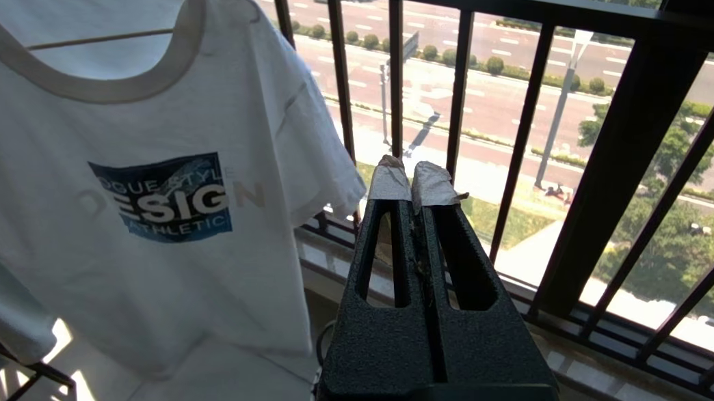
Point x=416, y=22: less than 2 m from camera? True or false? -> true
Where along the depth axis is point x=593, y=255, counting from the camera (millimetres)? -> Looks like 916 mm.
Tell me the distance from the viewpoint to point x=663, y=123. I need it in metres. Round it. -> 0.67 m.
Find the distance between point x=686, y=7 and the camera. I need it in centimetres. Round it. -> Maybe 56 cm.
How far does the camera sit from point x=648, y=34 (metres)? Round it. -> About 0.59 m from the camera.
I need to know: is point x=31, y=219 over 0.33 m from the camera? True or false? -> true
